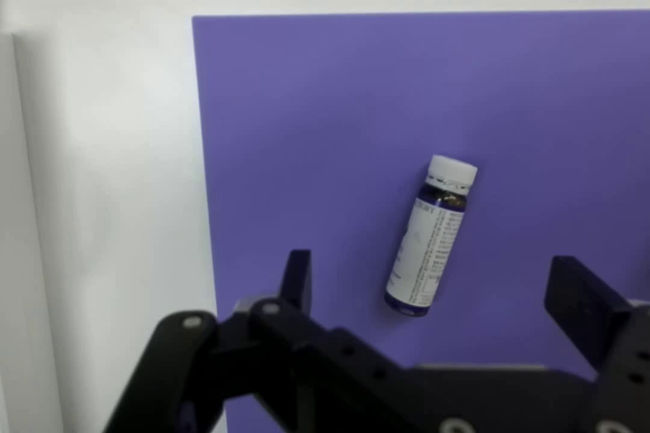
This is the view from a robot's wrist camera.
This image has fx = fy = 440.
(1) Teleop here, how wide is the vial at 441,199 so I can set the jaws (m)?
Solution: Roughly 0.023 metres.
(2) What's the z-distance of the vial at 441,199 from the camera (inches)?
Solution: Roughly 8.2 inches.
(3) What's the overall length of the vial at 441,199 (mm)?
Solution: Roughly 81 millimetres.
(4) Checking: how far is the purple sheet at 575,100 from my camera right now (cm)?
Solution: Roughly 21.5 centimetres.
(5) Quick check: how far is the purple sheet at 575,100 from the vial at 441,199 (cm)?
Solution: Roughly 8.3 centimetres.
